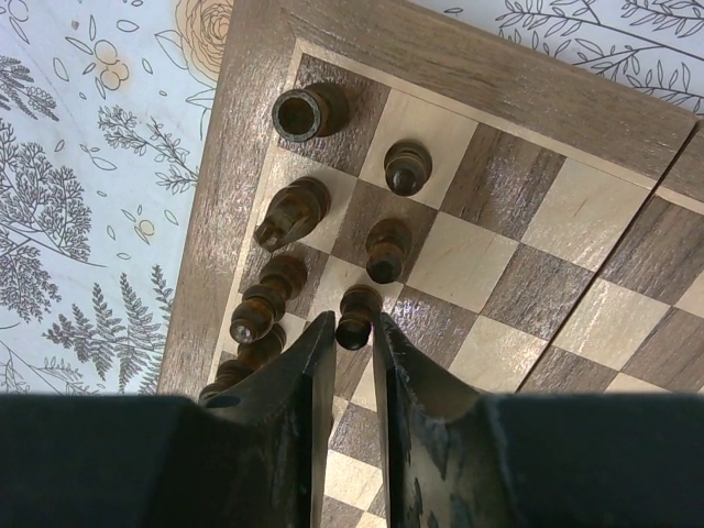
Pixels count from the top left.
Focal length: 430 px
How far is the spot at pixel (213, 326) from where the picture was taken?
roughly 7.2in
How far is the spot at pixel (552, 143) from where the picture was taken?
roughly 5.3in
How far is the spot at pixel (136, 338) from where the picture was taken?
roughly 8.8in
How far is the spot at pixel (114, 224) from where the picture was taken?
roughly 7.8in
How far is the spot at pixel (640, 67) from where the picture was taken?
roughly 5.7in
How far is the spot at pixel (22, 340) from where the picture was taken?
roughly 9.3in
